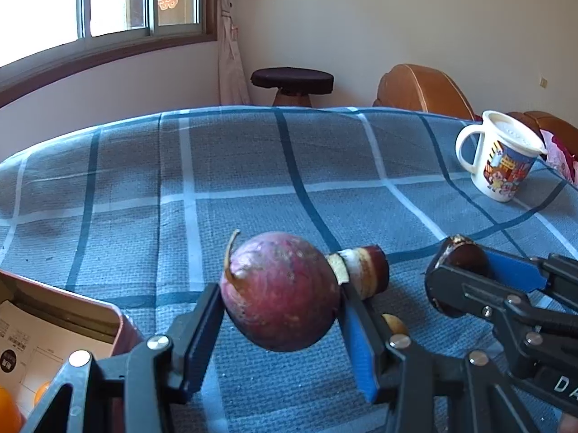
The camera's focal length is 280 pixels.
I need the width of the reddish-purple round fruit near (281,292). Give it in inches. 1.8 inches.
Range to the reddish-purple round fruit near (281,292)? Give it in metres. 0.093 metres.
